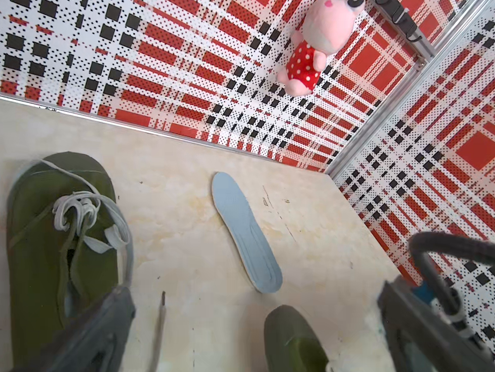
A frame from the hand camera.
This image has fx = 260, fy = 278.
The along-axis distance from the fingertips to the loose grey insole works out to 29 centimetres.
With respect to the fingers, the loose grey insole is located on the left.
